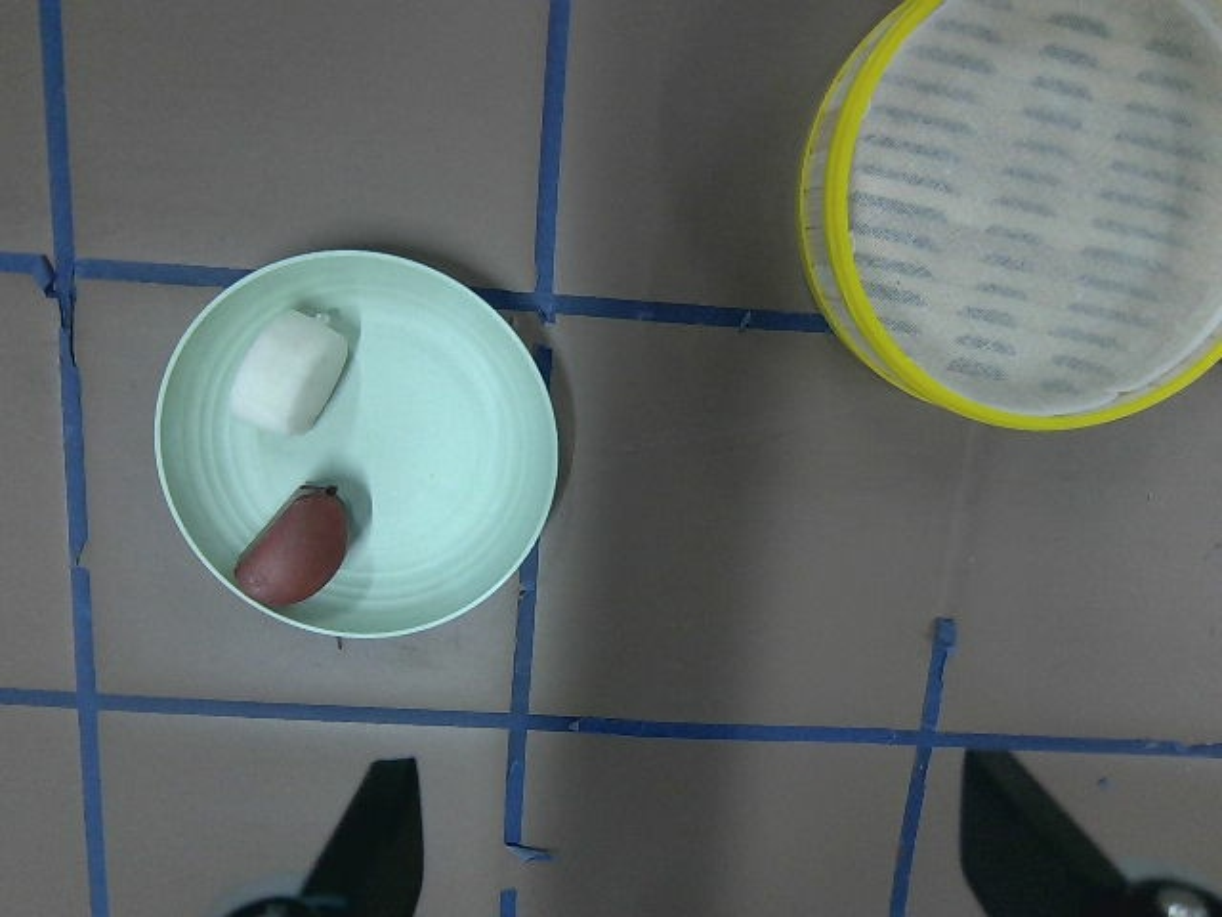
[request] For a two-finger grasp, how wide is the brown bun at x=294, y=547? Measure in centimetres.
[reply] about 3.9 centimetres
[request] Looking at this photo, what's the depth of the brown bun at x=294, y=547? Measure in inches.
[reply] about 17.3 inches
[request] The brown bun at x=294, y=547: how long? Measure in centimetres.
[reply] about 6.1 centimetres
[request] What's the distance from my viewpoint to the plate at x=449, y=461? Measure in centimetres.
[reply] about 47.5 centimetres
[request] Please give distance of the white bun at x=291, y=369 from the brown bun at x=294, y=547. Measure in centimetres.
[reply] about 8.7 centimetres
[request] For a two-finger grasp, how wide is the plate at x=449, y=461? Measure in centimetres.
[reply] about 19.8 centimetres
